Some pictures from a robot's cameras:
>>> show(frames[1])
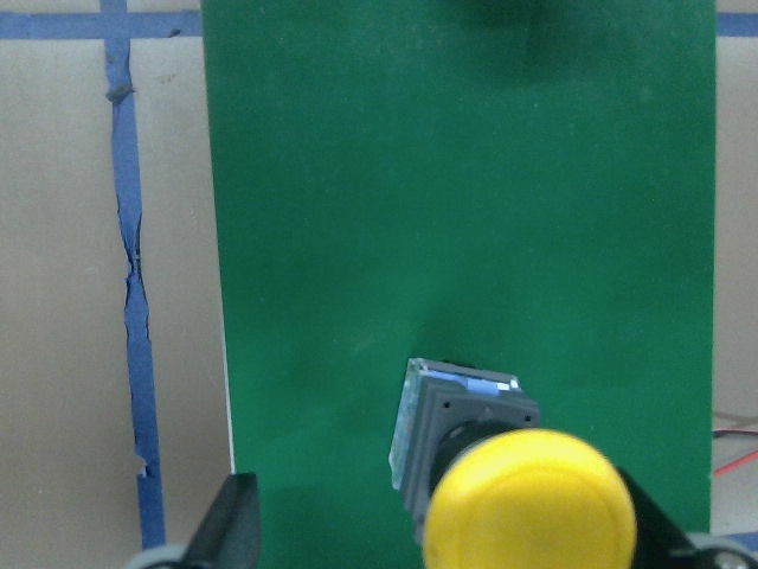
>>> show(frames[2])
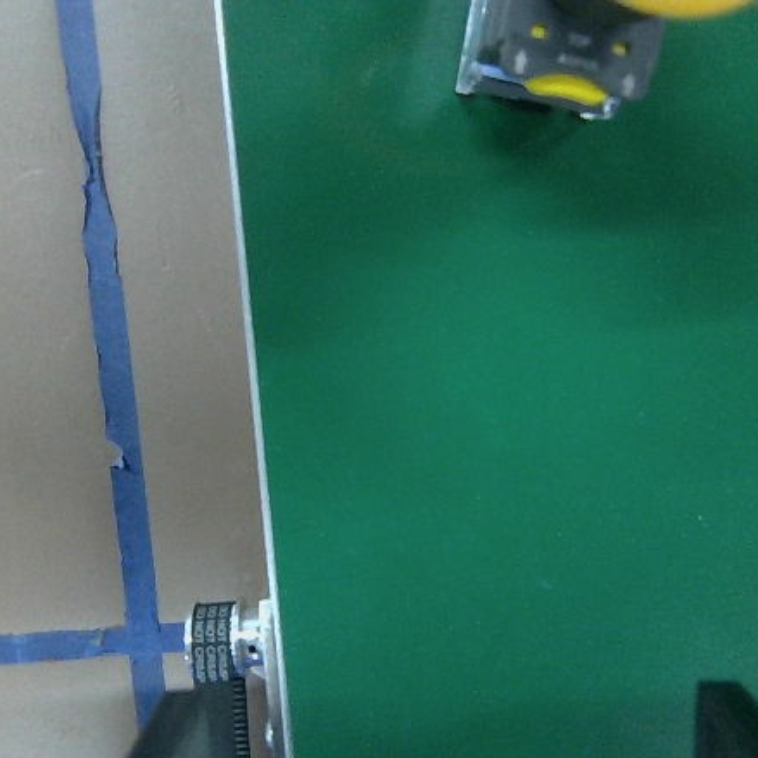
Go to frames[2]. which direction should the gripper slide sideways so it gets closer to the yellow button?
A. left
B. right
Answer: B.
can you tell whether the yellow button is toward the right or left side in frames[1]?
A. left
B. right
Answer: B.
